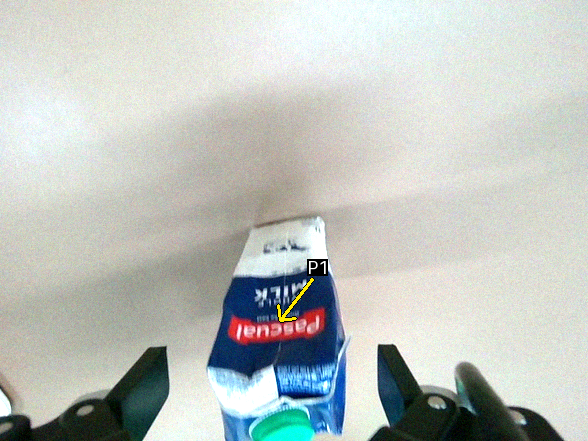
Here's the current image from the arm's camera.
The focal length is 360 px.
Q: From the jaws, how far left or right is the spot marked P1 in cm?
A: right 0.2cm
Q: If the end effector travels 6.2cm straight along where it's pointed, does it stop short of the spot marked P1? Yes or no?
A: no
